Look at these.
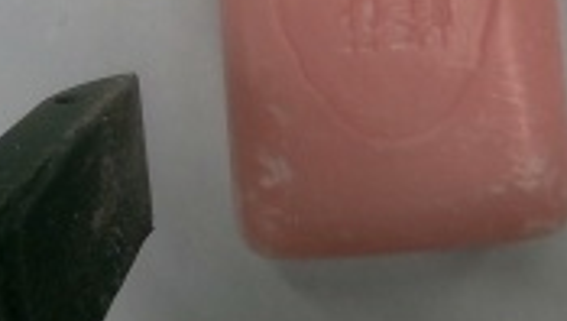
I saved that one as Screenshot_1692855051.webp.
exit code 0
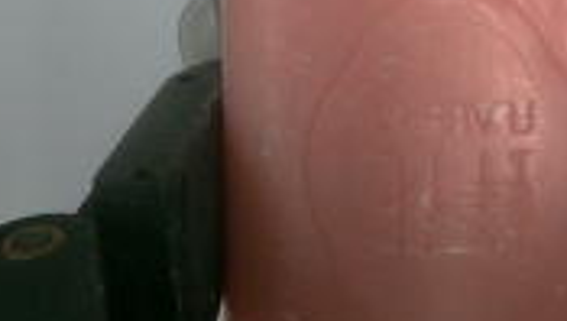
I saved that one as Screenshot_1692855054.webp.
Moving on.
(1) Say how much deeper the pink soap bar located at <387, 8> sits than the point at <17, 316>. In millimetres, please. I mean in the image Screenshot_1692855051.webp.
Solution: Around 31 mm.
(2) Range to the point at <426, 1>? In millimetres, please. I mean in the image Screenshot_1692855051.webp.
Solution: Around 100 mm.
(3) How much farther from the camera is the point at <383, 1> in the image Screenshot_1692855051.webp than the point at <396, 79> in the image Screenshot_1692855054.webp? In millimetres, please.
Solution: 30 mm.
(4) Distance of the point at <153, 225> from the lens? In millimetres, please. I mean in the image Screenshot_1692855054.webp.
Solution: Around 68 mm.
